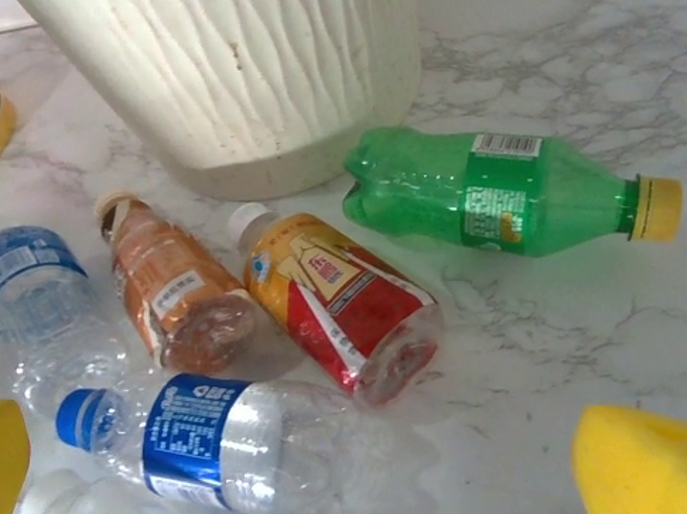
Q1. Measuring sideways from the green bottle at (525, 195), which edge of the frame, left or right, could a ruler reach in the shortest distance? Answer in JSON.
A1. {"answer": "right"}

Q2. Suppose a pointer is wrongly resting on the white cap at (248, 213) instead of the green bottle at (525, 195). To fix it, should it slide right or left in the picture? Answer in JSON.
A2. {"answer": "right"}

